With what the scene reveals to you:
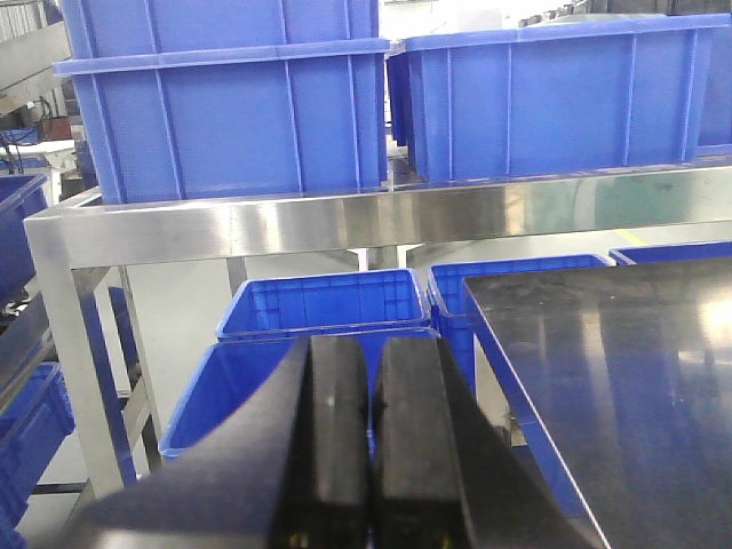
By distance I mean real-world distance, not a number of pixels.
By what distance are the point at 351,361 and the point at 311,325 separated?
1385mm

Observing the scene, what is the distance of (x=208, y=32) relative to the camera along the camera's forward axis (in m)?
0.58

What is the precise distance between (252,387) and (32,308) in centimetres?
41.2

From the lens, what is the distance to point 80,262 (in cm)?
60.5

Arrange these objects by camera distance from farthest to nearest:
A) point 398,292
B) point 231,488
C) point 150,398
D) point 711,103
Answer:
point 398,292, point 150,398, point 711,103, point 231,488

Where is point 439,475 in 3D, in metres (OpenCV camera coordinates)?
(0.012, 0.031, 0.077)

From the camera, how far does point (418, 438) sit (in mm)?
85

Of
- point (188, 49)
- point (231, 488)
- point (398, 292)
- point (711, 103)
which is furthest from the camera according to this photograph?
point (398, 292)

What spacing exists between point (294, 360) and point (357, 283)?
57.11 inches

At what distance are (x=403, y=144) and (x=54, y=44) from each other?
765mm

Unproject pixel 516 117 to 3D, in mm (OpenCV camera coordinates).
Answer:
(182, -149, 637)

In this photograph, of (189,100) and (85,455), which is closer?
(189,100)

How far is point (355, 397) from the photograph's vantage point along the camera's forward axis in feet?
0.33

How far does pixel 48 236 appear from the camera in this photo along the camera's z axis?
1.954ft

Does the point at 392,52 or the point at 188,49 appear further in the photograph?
the point at 392,52

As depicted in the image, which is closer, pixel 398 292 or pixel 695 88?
pixel 695 88

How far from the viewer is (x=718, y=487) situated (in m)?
0.30

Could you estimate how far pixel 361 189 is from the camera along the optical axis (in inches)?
24.63

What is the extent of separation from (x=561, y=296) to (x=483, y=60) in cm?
26.7

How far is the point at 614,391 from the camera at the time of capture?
40.1 centimetres

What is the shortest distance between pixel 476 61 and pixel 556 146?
0.14 metres

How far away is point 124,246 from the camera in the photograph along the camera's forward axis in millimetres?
604

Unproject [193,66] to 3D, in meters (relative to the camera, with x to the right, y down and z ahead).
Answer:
(-0.171, -0.194, 0.603)
